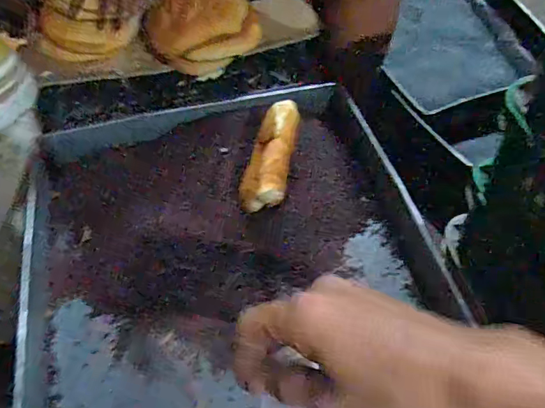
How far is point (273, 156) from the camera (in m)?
0.566
